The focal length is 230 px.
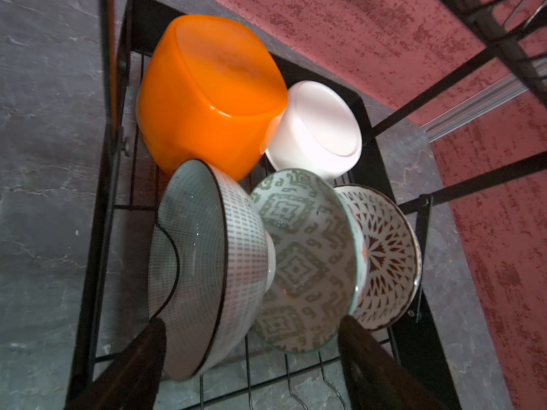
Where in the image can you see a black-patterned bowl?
(384, 255)

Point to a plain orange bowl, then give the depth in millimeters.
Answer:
[206, 92], 134 millimeters

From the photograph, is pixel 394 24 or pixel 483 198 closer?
pixel 394 24

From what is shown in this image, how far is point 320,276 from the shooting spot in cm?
19.5

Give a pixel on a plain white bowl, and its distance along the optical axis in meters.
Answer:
[316,127], 0.225 meters

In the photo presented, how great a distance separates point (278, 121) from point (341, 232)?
93mm

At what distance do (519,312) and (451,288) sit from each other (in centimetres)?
15.7

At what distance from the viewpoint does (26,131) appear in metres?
0.158

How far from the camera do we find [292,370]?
217mm

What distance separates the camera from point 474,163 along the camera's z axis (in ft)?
1.835

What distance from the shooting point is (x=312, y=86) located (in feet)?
0.804

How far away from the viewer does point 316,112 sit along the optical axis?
234 millimetres

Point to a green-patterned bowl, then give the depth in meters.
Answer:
(302, 262), 0.209 meters

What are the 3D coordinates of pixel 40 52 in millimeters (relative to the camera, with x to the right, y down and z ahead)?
(-205, -126, 179)

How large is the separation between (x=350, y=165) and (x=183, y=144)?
168mm

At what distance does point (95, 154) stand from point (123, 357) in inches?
6.82

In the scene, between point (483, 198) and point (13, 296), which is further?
point (483, 198)

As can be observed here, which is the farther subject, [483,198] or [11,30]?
[483,198]

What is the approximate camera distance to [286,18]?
0.385 m

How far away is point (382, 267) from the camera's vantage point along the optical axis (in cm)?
19.1

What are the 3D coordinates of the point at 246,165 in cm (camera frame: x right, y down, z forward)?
(-2.3, -3.0, 18.4)

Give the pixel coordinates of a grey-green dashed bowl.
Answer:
(203,265)
